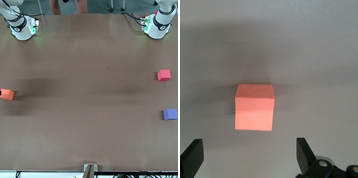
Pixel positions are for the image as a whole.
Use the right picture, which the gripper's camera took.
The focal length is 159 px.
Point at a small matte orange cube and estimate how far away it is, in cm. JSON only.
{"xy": [254, 106], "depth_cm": 25.3}
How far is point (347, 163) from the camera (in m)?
0.388
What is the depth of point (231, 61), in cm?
28.5
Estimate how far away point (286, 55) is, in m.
0.282
